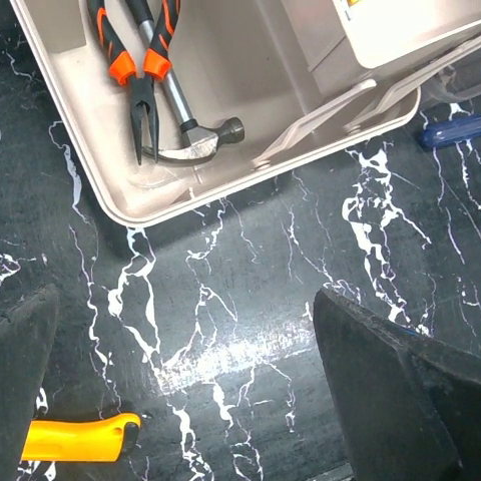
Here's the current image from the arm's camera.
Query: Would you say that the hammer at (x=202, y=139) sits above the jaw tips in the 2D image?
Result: Yes
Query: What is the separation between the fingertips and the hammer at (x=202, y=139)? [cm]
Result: 21.5 cm
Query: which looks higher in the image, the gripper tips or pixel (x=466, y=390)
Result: The gripper tips
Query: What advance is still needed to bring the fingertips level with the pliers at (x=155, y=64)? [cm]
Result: 22.7 cm
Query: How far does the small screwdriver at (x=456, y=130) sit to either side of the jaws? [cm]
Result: Right 24.1 cm
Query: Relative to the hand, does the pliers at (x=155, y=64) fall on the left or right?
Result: Left
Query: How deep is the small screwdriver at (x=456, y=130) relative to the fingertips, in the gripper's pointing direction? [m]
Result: 0.244 m
